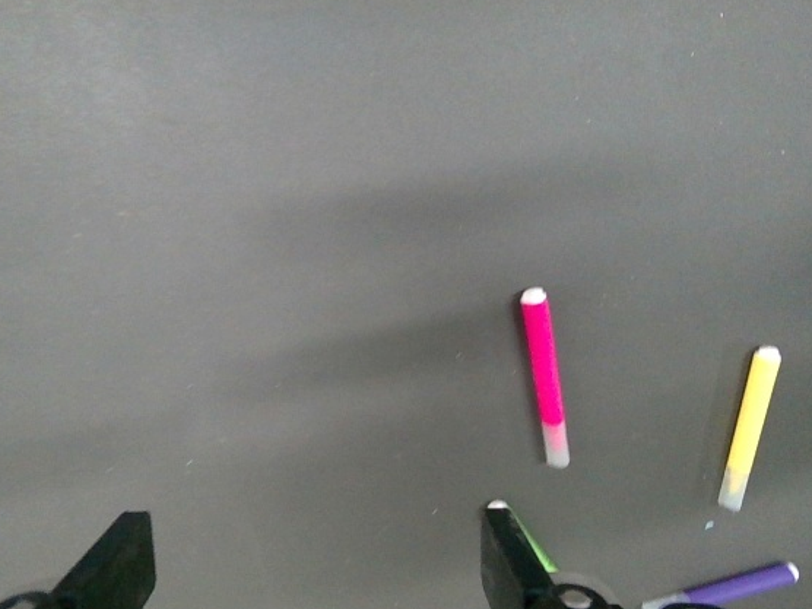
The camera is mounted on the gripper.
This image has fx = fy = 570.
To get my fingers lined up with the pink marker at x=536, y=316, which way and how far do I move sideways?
Maybe 12 centimeters right.
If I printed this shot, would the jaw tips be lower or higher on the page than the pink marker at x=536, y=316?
In the shot, the jaw tips appear lower than the pink marker at x=536, y=316.
